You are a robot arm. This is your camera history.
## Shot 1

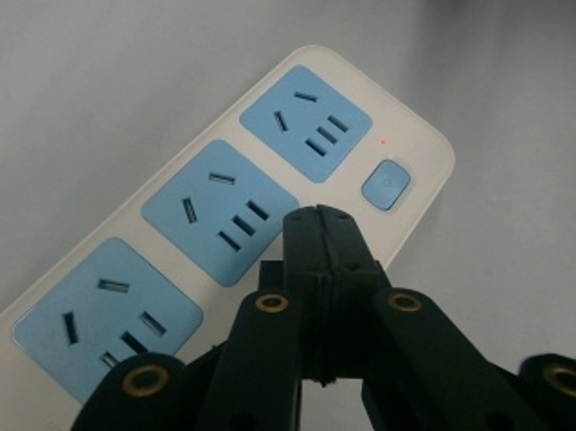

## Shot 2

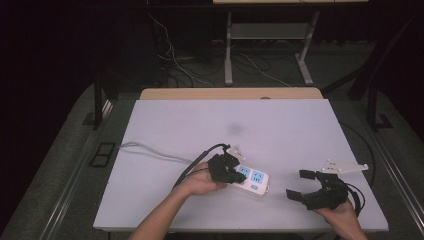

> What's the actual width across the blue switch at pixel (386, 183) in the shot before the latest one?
1.1 centimetres
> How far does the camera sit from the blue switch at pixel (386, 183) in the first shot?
12.5 centimetres
